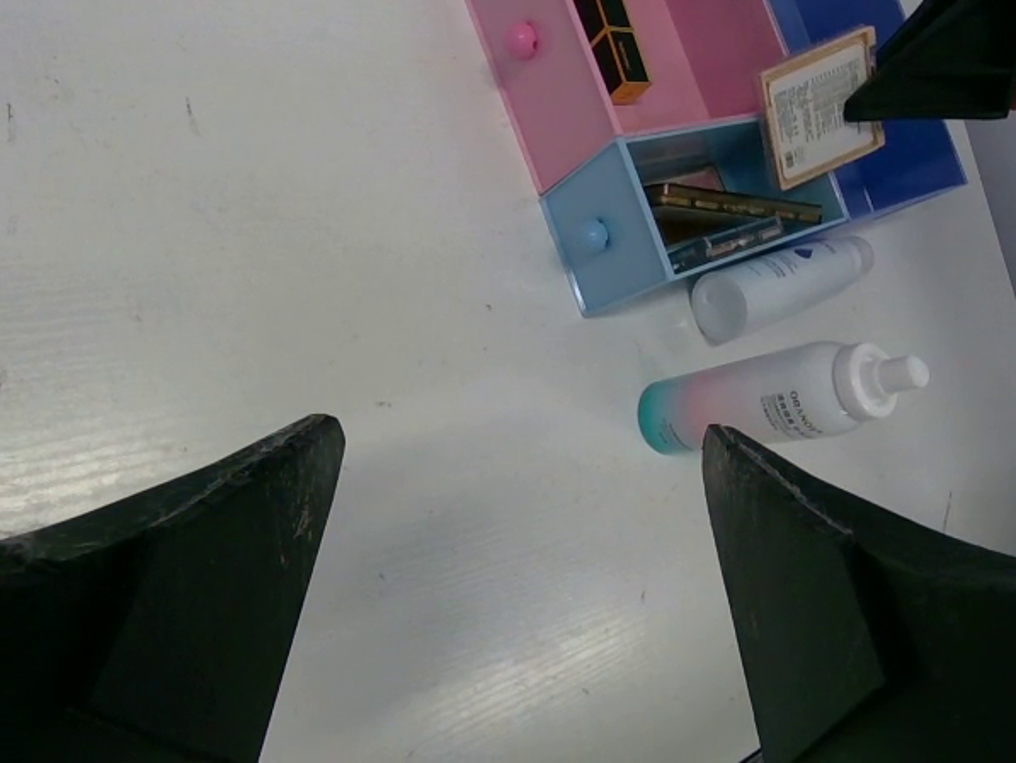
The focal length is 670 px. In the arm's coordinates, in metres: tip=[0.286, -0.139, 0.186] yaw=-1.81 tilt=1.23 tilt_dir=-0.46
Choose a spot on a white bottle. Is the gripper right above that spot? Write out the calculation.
White bottle: at (819, 389)
Spot straight below the gripper: (322, 492)
Offset right in the image: about 0.177 m
Offset up in the image: about 0.044 m
Image right, in the arm's axes = (cos(yaw), sin(yaw)) = (cos(-1.81), sin(-1.81)) = (-0.237, -0.972)
Image up, in the arm's axes = (-sin(yaw), cos(yaw)) = (0.972, -0.237)
Move = offset right * image right + offset up * image up = 0.177 * (-0.237, -0.972) + 0.044 * (0.972, -0.237) = (0.001, -0.182) m
Target = tip + move = (0.286, -0.139) + (0.001, -0.182) = (0.287, -0.321) m
Length of the move = sqrt(0.001^2 + (-0.182)^2) = 0.182 m
Lined up (within 0.02 m)? 0.182 >= 0.02, so no
